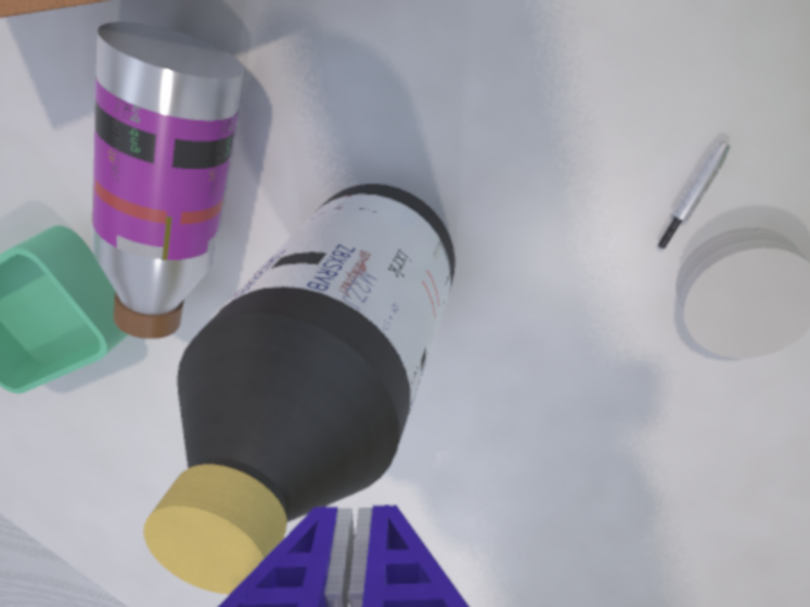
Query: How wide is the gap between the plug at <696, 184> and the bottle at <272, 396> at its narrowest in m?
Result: 0.083
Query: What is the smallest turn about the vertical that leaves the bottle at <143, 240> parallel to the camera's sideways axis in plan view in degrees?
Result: 71
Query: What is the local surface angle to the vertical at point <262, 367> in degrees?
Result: 34
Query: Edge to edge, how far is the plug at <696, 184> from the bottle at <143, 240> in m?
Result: 0.171
